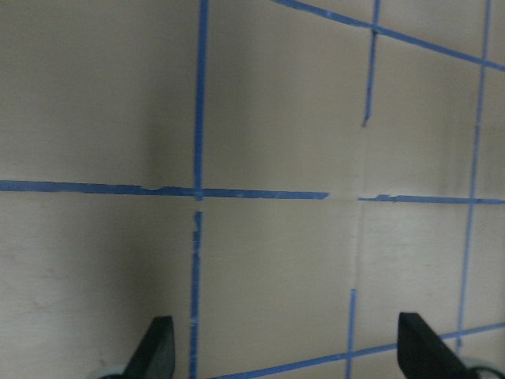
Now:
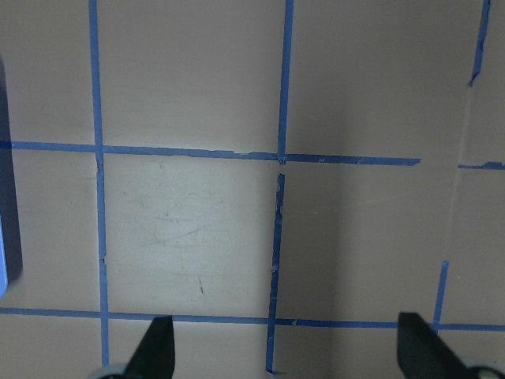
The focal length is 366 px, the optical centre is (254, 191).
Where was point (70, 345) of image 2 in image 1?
out of view
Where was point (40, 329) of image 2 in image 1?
out of view
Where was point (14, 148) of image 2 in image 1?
out of view
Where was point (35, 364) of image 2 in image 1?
out of view
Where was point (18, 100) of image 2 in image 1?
out of view
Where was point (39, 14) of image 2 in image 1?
out of view
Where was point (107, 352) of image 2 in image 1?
out of view
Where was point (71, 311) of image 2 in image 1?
out of view
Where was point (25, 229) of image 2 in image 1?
out of view
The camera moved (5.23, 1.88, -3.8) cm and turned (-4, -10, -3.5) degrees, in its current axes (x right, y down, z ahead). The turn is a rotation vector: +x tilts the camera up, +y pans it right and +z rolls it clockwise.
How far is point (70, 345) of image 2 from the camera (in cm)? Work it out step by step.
Same point in image 1: out of view, so can't triangulate
Estimated depth ≈ 53.5 cm
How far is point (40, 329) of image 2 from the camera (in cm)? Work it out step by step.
Same point in image 1: out of view, so can't triangulate
Estimated depth ≈ 52.9 cm
